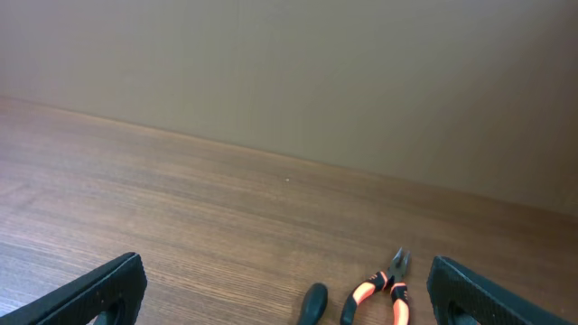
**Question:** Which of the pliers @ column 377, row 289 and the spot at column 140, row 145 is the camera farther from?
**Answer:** the spot at column 140, row 145

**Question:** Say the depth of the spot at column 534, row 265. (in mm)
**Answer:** 429 millimetres

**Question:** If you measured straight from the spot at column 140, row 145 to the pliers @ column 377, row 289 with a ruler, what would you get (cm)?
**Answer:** 49.7 centimetres

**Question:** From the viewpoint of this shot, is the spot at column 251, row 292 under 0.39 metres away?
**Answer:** yep

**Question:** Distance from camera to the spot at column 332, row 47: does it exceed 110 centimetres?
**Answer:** nope

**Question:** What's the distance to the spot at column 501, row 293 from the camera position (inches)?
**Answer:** 2.7 inches

